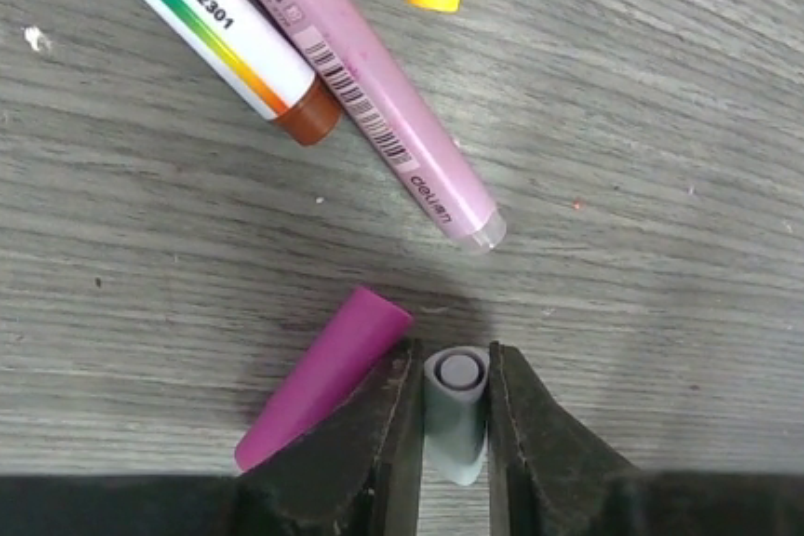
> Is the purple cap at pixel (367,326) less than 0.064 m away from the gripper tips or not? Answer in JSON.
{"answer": true}
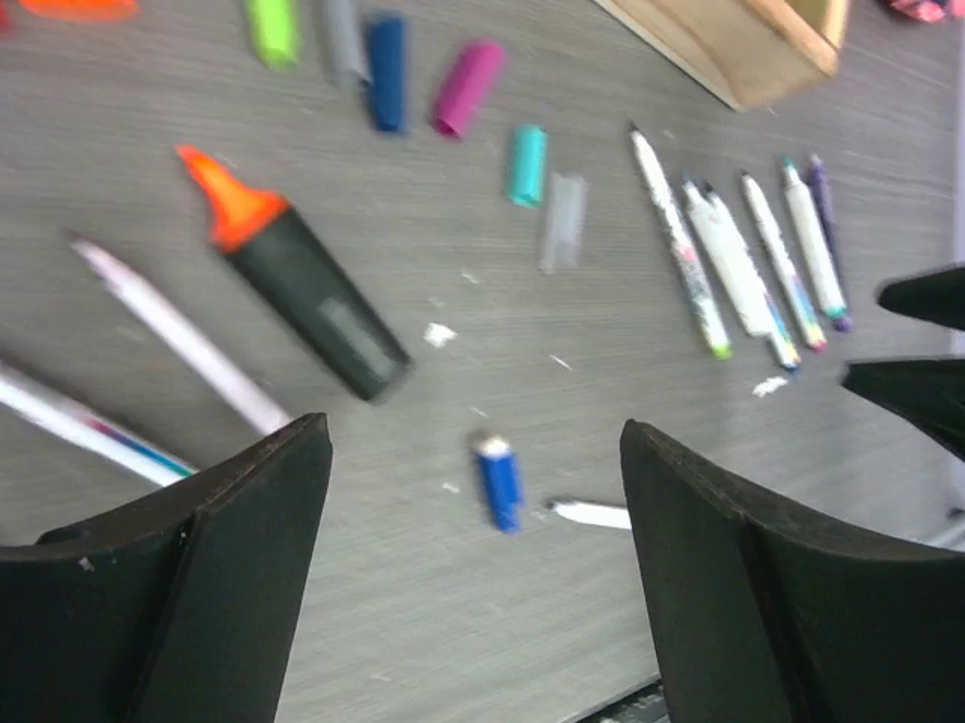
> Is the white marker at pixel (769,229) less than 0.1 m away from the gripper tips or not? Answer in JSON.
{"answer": false}
